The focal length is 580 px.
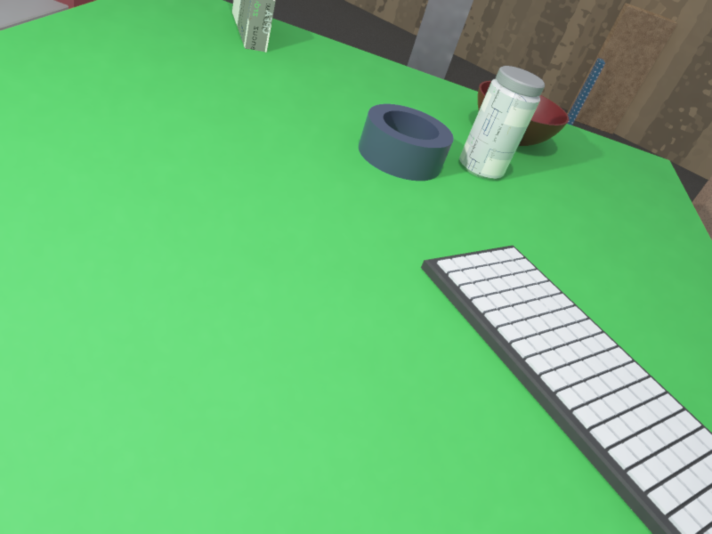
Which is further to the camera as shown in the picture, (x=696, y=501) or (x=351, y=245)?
(x=351, y=245)

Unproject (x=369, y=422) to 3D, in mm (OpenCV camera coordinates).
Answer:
(10, 113, 421)

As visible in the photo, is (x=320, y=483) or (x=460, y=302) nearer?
(x=320, y=483)

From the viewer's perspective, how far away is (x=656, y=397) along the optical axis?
50.8 cm

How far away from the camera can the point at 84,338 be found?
410mm

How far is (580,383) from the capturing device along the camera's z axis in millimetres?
495

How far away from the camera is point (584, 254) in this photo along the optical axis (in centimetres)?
70.2

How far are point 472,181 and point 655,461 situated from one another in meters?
0.43

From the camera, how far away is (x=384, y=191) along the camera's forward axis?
2.262 feet

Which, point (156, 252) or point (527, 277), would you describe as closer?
point (156, 252)

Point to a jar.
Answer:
[501, 122]

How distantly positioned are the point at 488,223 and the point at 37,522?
543 millimetres

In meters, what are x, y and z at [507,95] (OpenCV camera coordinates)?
(0.189, -0.213, 0.718)

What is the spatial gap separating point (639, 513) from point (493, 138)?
0.48 meters

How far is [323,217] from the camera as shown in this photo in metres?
0.61

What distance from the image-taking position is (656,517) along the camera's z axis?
0.41 meters

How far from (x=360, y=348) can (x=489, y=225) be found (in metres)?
0.29

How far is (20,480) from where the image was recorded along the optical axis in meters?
0.32
